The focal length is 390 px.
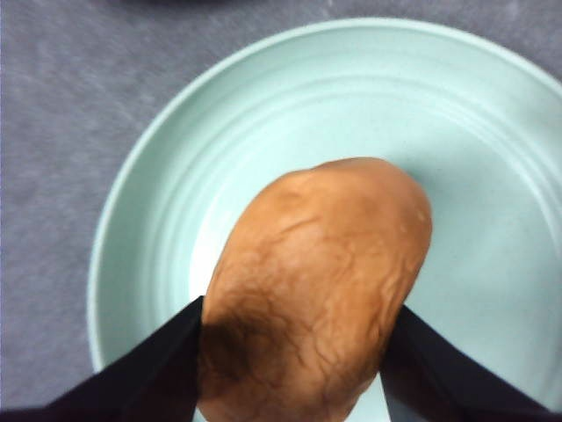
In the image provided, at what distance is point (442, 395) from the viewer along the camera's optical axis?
0.229 ft

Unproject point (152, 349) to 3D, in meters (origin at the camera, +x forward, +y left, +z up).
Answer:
(0.087, 0.030, -0.031)

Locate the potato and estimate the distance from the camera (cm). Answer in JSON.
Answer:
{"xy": [315, 282], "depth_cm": 8.0}

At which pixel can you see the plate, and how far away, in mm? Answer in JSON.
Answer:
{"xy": [492, 132], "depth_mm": 155}

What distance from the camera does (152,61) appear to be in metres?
0.190

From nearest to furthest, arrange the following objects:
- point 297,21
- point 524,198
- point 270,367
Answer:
point 270,367 → point 524,198 → point 297,21

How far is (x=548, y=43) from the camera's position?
0.546ft

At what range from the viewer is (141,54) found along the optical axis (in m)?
0.191

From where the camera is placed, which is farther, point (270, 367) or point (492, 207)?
point (492, 207)

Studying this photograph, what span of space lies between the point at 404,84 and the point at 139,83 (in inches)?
4.79

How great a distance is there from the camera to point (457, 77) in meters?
0.153

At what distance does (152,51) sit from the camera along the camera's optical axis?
190mm

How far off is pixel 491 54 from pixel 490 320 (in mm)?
99

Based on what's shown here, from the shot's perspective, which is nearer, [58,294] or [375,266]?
[375,266]

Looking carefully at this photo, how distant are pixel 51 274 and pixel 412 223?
170 millimetres

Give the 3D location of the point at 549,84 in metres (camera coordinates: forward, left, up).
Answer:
(0.138, -0.091, 0.043)

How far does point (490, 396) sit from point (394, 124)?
11.6cm

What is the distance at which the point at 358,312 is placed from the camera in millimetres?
80

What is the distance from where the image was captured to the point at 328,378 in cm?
8.0
